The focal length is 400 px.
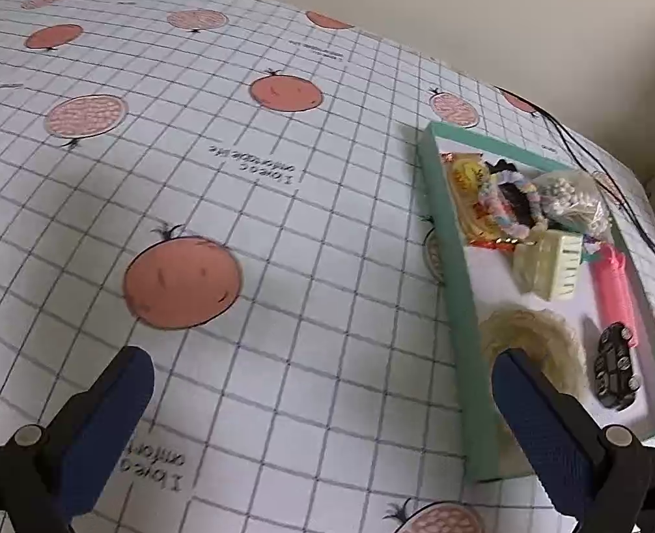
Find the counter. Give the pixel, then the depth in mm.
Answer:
(206, 180), 266 mm

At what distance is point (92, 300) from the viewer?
19.8 cm

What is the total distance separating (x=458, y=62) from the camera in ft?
1.685

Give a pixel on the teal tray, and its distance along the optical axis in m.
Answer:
(446, 232), 0.279 m

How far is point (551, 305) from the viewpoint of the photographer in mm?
294

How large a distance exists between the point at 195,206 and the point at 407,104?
256mm

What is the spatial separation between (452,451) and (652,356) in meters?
0.254

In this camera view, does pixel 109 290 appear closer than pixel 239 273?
Yes

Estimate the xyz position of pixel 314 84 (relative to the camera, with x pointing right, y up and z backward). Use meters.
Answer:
(-0.013, 0.179, -0.367)

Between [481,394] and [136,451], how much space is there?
18.7 centimetres

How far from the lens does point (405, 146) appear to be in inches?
13.72

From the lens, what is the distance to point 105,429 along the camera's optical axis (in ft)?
0.250

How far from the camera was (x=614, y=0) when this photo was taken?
0.364 metres

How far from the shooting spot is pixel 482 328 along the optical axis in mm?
247

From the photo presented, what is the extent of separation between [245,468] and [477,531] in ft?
0.457

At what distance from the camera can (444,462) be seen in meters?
0.205

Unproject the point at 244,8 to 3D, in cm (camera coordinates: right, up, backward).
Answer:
(-10.6, 32.8, -42.8)

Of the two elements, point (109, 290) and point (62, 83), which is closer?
point (109, 290)
